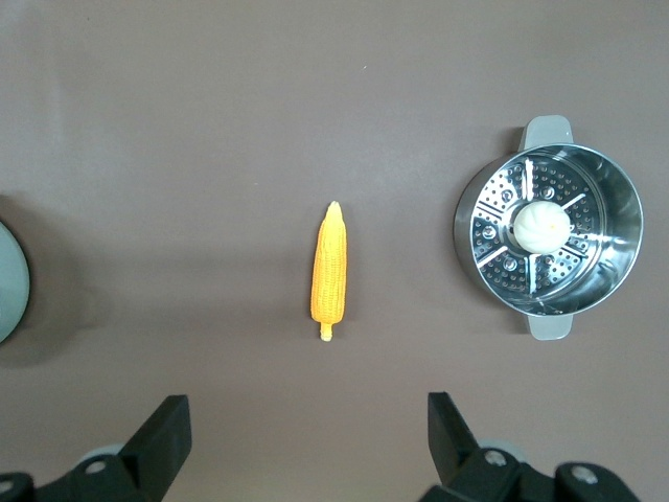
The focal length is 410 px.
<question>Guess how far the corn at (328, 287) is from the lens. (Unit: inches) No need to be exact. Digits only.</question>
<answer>23</answer>
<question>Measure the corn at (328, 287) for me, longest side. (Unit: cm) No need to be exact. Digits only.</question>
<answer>21</answer>
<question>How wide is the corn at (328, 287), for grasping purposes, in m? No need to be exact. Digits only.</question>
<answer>0.05</answer>
